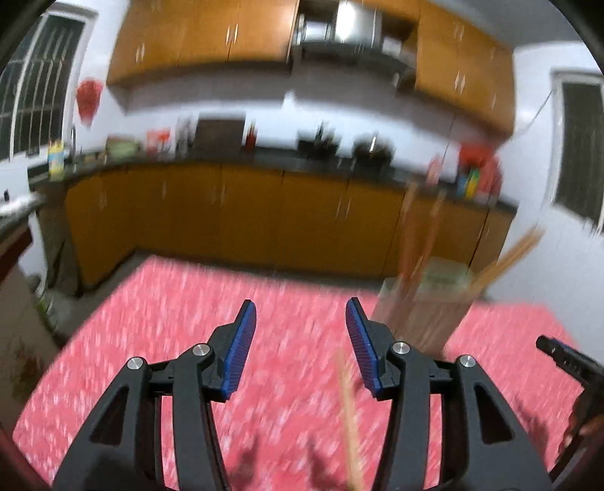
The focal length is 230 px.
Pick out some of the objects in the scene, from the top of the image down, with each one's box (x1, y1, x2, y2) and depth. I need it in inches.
- brown wooden cabinet: [165, 163, 220, 258], 53.5 in
- brown wooden cabinet: [218, 166, 282, 266], 53.6 in
- brown wooden cabinet: [130, 167, 173, 252], 55.6 in
- brown wooden cabinet: [276, 174, 347, 272], 54.5 in
- brown wooden cabinet: [332, 183, 403, 278], 55.1 in
- brown wooden cabinet: [384, 198, 487, 277], 56.3 in
- brown wooden cabinet: [470, 210, 514, 273], 57.2 in

